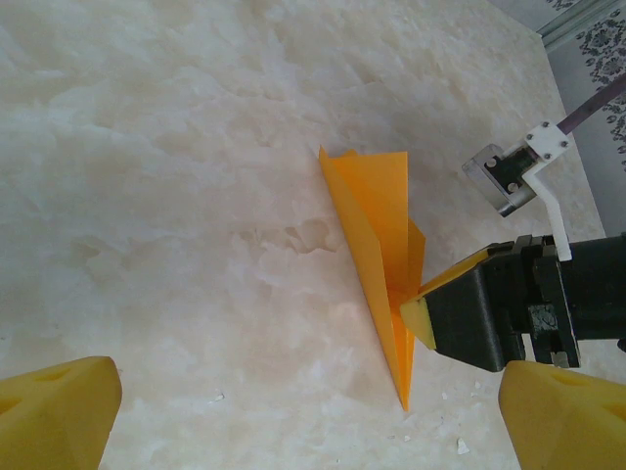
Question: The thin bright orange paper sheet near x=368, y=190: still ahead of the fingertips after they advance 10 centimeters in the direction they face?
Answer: yes

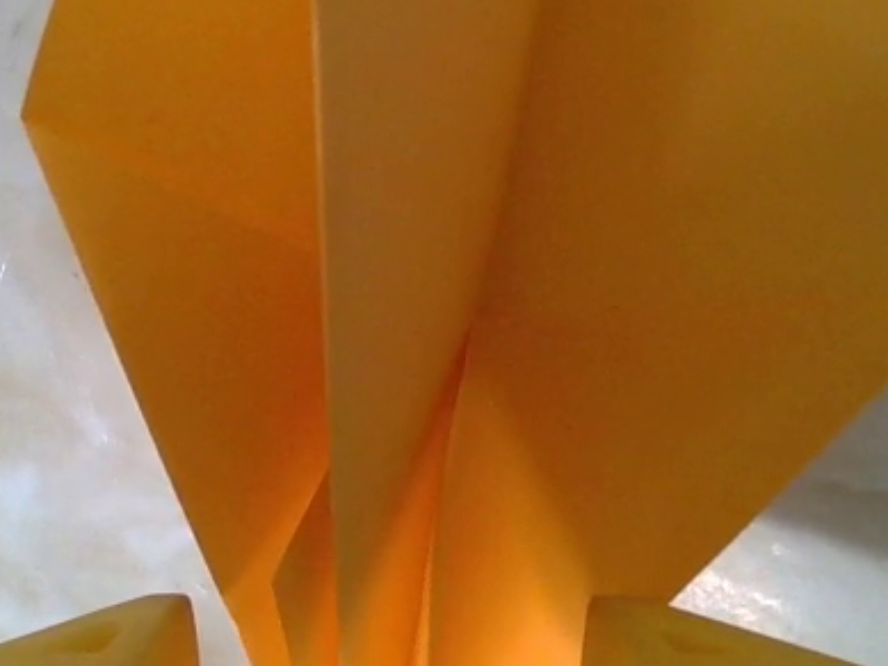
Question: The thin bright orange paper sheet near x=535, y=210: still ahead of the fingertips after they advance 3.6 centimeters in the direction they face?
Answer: no

